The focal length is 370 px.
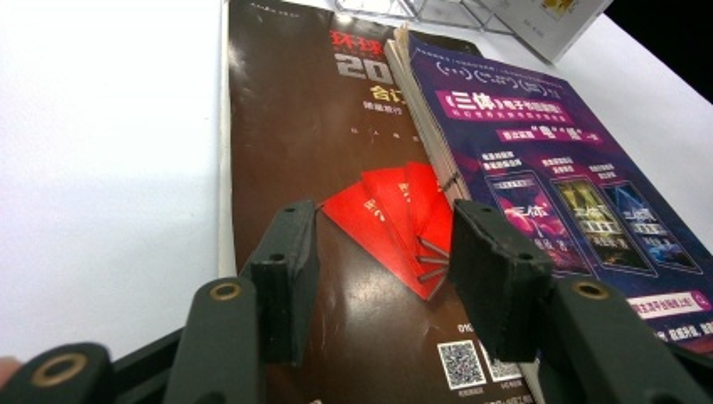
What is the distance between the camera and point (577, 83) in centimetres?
35.7

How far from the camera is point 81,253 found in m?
0.125

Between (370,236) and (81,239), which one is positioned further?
(370,236)

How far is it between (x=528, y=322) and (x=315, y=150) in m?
0.131

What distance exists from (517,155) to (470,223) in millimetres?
152

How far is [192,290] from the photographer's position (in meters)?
0.130

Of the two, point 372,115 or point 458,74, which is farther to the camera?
point 458,74

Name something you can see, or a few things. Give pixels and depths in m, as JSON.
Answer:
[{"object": "brown magazine", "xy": [305, 169], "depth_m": 0.173}]

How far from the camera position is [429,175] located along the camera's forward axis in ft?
0.651

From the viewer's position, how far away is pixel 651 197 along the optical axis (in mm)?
247

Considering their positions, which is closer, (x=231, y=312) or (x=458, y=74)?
(x=231, y=312)

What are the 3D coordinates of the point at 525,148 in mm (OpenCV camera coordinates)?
(106, -33, 228)

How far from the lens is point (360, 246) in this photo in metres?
0.157

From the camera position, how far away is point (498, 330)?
0.252 ft

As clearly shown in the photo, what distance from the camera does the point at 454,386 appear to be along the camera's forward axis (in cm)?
13.4

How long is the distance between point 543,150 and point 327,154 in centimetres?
14.6

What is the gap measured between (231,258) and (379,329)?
0.062 meters

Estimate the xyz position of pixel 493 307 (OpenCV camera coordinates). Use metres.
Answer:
(0.030, 0.023, 0.079)
